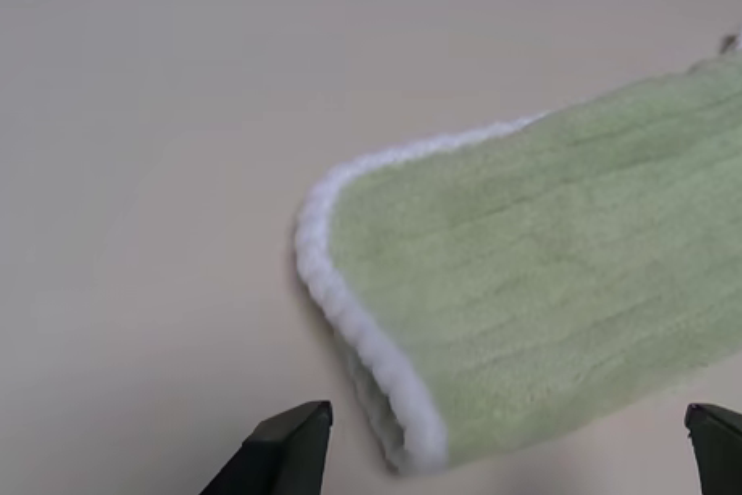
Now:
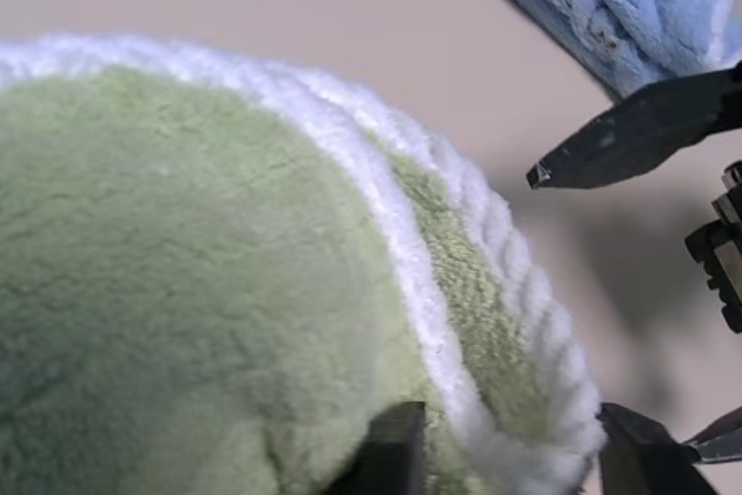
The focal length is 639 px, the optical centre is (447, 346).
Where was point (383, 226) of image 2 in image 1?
out of view
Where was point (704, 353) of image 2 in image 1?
out of view
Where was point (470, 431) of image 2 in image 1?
out of view
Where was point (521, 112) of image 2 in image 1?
out of view
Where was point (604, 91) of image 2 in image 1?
out of view
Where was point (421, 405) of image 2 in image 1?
out of view
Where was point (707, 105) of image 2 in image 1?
out of view
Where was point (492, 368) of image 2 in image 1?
out of view
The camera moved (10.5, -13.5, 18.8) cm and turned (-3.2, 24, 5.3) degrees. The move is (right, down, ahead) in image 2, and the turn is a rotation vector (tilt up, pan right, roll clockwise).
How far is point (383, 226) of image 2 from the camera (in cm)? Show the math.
Same point in image 1: out of view, so can't triangulate
Estimated depth ≈ 12.4 cm
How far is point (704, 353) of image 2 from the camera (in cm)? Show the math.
Same point in image 1: out of view, so can't triangulate
Estimated depth ≈ 25.7 cm
